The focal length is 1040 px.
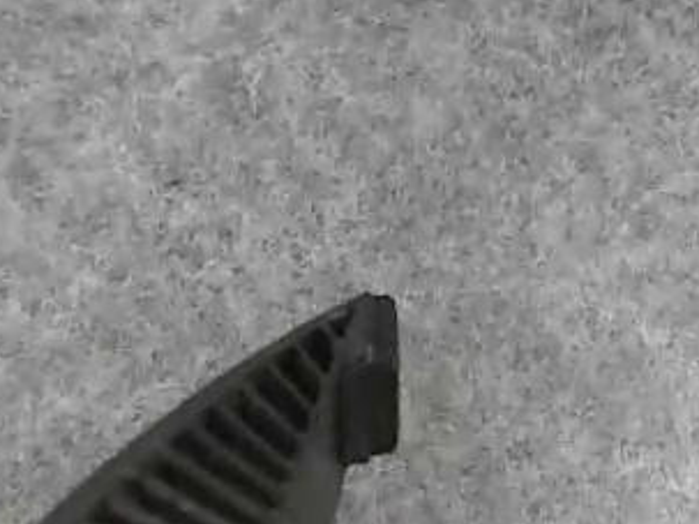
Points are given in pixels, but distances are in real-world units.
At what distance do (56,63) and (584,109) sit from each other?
0.320ft

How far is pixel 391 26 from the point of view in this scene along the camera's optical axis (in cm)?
19.3

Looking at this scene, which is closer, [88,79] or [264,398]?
[264,398]

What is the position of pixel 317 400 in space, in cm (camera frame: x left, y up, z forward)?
(0.3, -1.5, 11.9)

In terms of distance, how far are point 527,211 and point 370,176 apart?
0.101ft

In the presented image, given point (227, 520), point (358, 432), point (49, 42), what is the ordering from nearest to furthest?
point (227, 520), point (358, 432), point (49, 42)

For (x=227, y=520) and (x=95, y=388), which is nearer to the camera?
(x=227, y=520)

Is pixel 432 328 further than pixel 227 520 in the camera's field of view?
Yes

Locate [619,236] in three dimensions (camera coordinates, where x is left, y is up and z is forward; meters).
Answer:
(-0.052, 0.005, 0.198)

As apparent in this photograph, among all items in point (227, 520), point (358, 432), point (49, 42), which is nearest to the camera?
point (227, 520)

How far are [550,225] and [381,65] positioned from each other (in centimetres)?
4.4

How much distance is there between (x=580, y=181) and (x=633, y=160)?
0.012 m

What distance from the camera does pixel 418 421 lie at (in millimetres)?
198

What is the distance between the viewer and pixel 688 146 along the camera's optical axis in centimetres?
19.7

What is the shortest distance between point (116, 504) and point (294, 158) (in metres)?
0.105

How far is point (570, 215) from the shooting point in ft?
0.645

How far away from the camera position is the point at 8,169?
191mm

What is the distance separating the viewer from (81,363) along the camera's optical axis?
194mm

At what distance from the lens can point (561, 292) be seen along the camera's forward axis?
0.197m

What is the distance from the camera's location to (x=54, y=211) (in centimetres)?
19.2

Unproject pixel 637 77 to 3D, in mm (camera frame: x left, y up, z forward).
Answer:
(-56, 36, 196)

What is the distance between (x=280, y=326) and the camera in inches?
7.70

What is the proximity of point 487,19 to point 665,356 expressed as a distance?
2.91 inches
